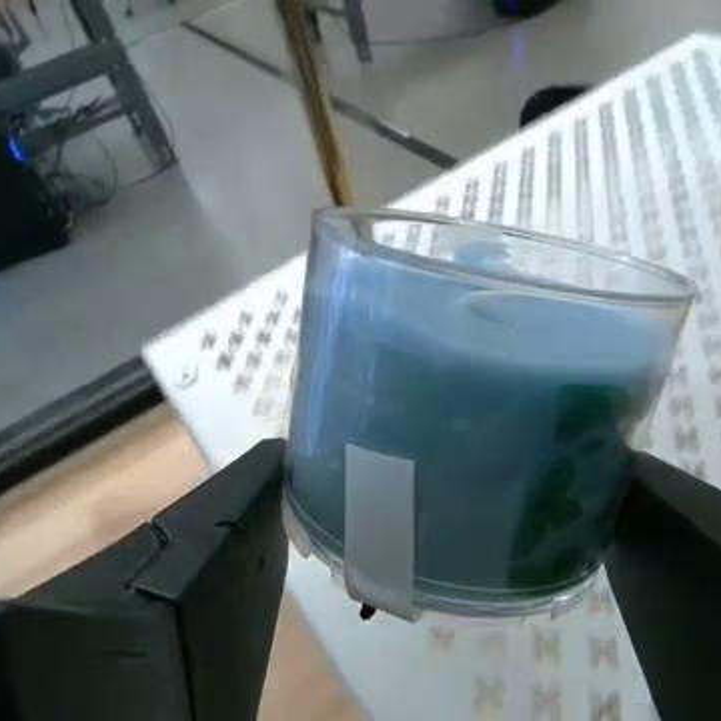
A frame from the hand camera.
**Mirror this picture across its vertical midline: is the blue candle jar now left or right of centre?**
Left.

**Assuming x increases rightward, does the blue candle jar have a smaller x-coordinate than the image's centre pixel?**
No.

